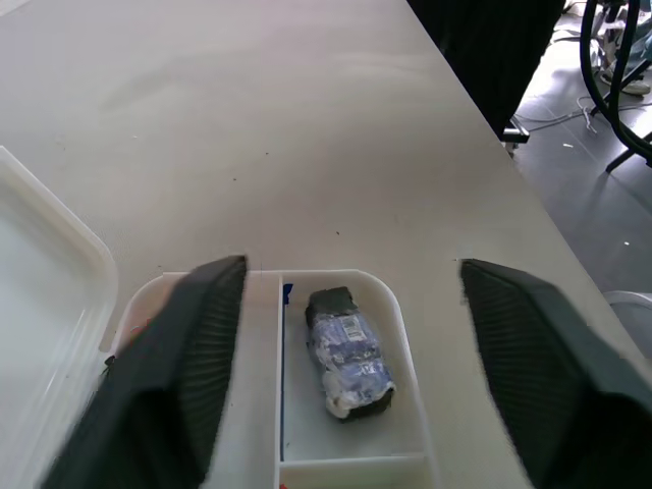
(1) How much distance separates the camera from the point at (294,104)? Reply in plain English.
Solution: 24.5 centimetres, roughly.
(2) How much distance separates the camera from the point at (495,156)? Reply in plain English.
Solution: 21.4 centimetres, roughly.
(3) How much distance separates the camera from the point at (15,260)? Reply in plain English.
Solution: 13.9 centimetres, roughly.
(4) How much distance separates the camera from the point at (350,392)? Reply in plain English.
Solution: 10.6 centimetres, roughly.
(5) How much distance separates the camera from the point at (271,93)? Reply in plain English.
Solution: 25.5 centimetres, roughly.
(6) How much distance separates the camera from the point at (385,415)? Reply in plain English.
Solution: 11.3 centimetres, roughly.
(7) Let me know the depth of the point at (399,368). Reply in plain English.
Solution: Around 12.1 centimetres.
